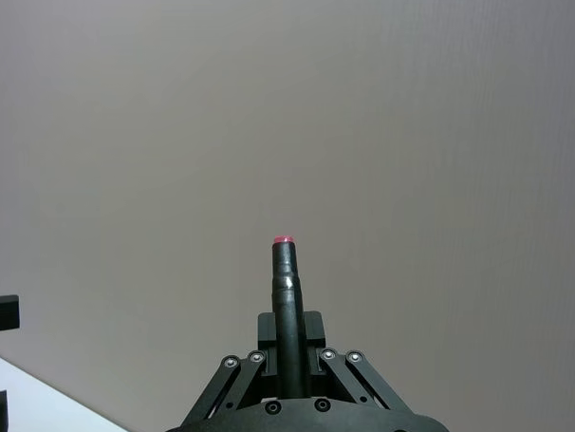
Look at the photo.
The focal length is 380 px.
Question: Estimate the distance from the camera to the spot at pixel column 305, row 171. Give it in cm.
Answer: 29.9

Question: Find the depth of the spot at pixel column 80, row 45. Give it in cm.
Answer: 42.6

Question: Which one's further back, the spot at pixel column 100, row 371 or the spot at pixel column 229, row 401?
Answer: spot at pixel column 100, row 371

